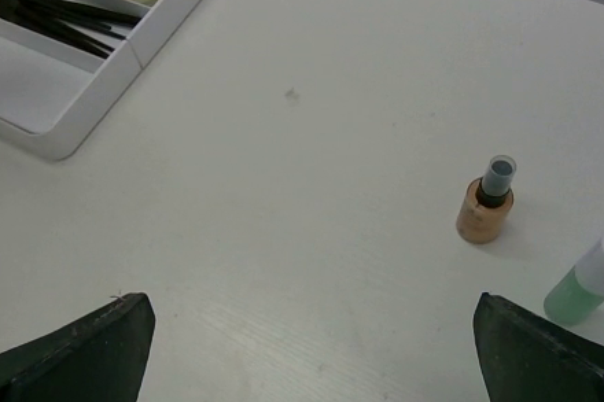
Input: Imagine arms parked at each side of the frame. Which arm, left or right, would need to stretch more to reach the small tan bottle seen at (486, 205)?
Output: left
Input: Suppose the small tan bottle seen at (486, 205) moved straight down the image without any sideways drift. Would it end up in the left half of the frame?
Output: no
